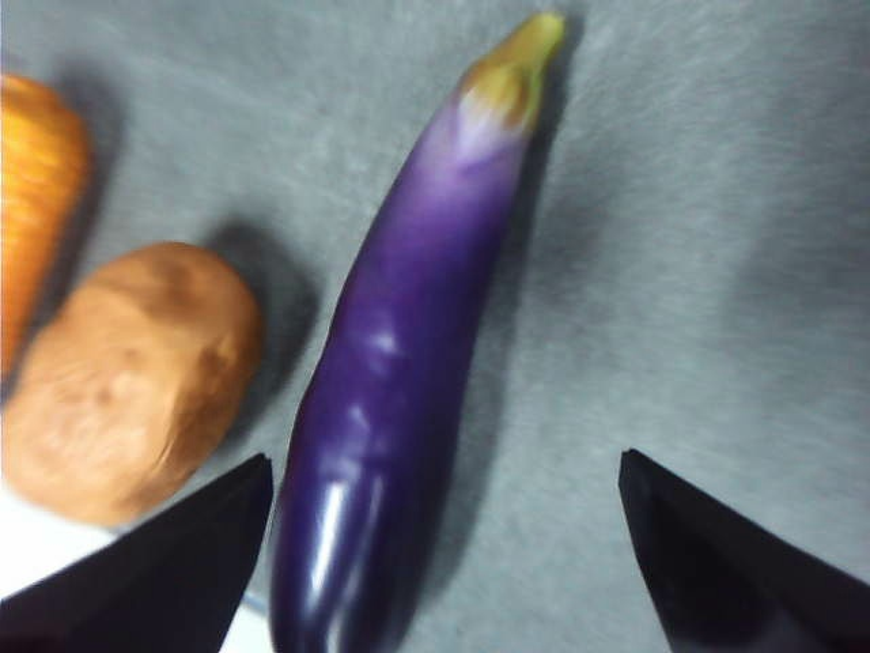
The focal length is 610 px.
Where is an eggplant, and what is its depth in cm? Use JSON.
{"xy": [373, 442], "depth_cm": 14.5}
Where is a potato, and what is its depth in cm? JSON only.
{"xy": [137, 374], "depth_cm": 16.5}
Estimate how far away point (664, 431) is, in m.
0.179
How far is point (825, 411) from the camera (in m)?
0.167
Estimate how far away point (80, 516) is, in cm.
17.5
